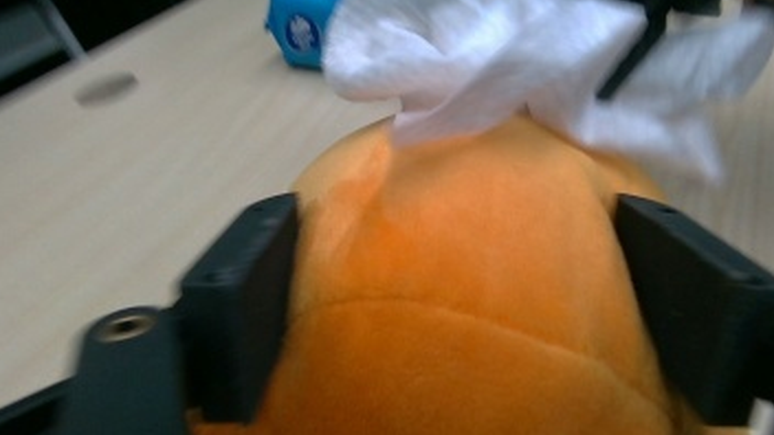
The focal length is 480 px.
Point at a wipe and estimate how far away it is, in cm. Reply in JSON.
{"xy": [487, 45], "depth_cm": 10.8}
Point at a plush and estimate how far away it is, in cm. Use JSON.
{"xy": [469, 350], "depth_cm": 7.0}
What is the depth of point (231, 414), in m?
0.066
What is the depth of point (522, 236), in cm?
8.0
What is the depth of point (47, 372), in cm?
20.0
